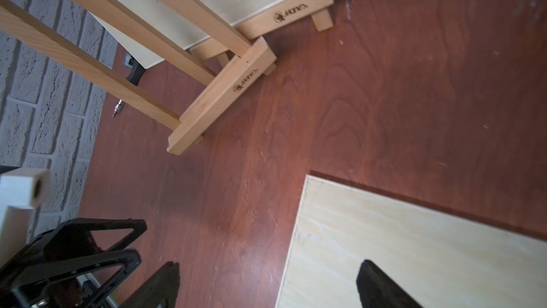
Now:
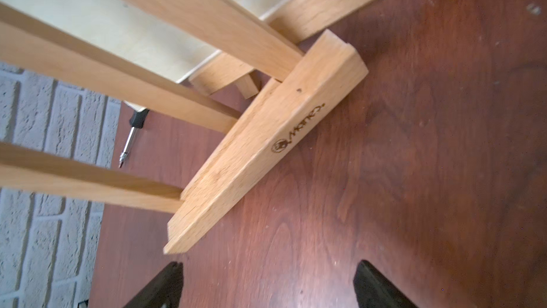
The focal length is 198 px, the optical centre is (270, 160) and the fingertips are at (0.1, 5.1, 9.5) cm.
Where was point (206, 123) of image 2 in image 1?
[199, 77]
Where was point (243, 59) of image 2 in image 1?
[222, 43]
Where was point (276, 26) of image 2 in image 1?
[238, 30]
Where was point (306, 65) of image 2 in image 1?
[251, 50]
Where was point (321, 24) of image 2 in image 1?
[259, 33]
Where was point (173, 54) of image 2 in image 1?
[181, 33]
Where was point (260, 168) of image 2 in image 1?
[226, 100]
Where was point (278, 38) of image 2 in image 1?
[238, 36]
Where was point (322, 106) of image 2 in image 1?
[257, 70]
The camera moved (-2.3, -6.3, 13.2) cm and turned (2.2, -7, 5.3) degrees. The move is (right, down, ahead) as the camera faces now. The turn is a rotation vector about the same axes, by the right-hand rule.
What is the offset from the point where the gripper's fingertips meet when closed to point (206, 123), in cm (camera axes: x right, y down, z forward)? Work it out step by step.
In image 1: (199, 77)
Lens distortion: small, but non-square pixels can throw off triangulation
Estimated depth ≈ 15.0 cm
Right of the camera = (x - centre x) * depth / focal length = (206 - 270) * 15.0 / 198 = -4.8 cm
Down from the camera = (y - centre y) * depth / focal length = (123 - 160) * 15.0 / 198 = -2.8 cm
From the fingertips = (right, down, depth) - fingertips = (-4.8, -2.8, 15.0) - (0.1, 5.1, 9.5) = (-4.9, -7.9, 5.5) cm
Between the fingers? no
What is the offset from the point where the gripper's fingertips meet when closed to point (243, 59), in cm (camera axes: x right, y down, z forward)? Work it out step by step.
In image 1: (222, 43)
Lens distortion: small
Without the rotation = (222, 43) rotated by (-2.2, 7, -5.3) degrees = (238, 59)
Shift in x = 238 - 243 = -5 px, too small to triangulate
Estimated depth ≈ 10.2 cm
Right of the camera ≈ -1.4 cm
Down from the camera ≈ -4.9 cm
From the fingertips = (right, down, depth) - fingertips = (-1.4, -4.9, 10.2) - (0.1, 5.1, 9.5) = (-1.5, -10.0, 0.7) cm
Between the fingers? no
